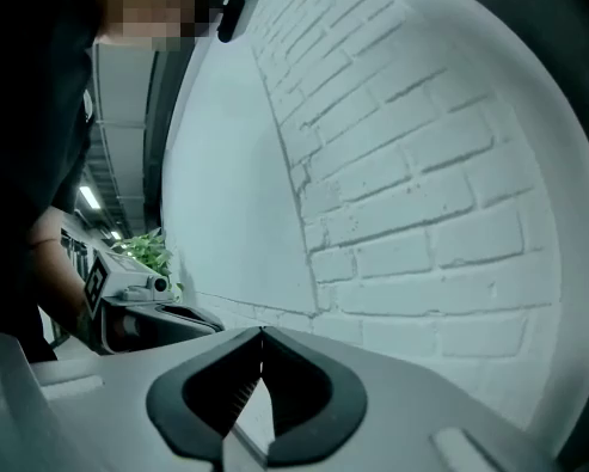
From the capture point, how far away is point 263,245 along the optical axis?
480mm

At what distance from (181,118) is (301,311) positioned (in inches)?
76.66

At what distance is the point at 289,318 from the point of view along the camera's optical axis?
40.2 cm

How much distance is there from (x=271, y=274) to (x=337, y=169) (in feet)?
0.96

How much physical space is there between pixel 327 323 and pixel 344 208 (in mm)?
213

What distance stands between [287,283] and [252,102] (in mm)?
569

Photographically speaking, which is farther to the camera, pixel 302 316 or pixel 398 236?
pixel 302 316

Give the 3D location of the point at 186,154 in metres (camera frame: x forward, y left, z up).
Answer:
(1.128, 0.779, 0.615)

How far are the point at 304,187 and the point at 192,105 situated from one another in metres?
1.38

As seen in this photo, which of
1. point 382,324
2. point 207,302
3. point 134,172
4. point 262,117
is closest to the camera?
point 382,324

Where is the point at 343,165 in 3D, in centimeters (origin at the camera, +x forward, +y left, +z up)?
(30.1, -8.6, 12.1)

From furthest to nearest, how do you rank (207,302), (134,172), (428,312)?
(134,172)
(207,302)
(428,312)

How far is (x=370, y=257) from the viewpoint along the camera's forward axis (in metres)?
0.27

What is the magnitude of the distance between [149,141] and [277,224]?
124.60 inches

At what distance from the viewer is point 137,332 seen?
0.369 ft

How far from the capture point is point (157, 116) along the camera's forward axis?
1.82 metres

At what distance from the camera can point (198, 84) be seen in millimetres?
1001

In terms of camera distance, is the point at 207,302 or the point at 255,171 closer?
the point at 255,171

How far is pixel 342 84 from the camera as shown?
0.28 m

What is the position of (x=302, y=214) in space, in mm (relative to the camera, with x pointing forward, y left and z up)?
(374, -18, 45)

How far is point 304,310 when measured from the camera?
37.1cm

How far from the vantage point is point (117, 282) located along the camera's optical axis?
130 mm
